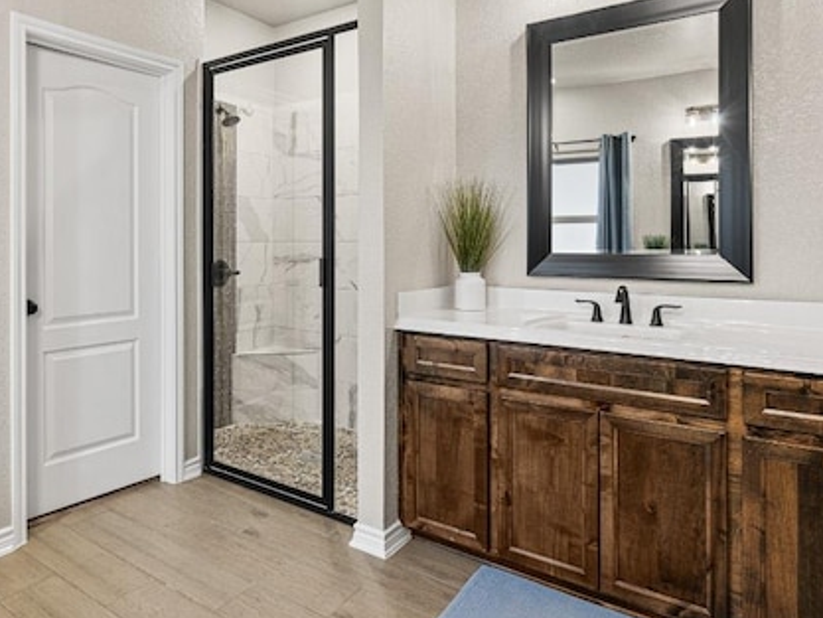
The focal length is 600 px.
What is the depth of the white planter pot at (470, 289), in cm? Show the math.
Edges: (470, 272), (470, 312)
Actual span ≈ 17.2 cm
Span in the image = 312 - 272 = 40 px
Distance from the camera = focal length × actual span / span in the image = 600 × 17.2 / 40 = 258.0 cm
